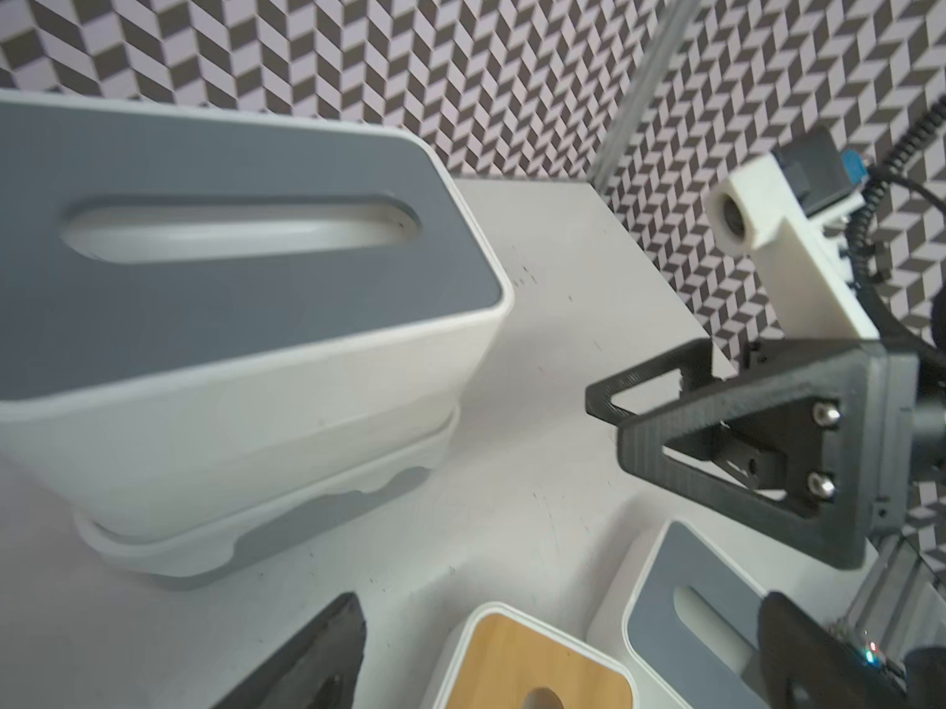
<question>I need to center on the grey lid at [56, 322]. Shift left or right?</question>
<answer>left</answer>
<question>How much more forward travel do the fingers need to be level with the grey lid at [56, 322]? Give it in millimetres. Roughly is fine.</question>
<answer>56</answer>
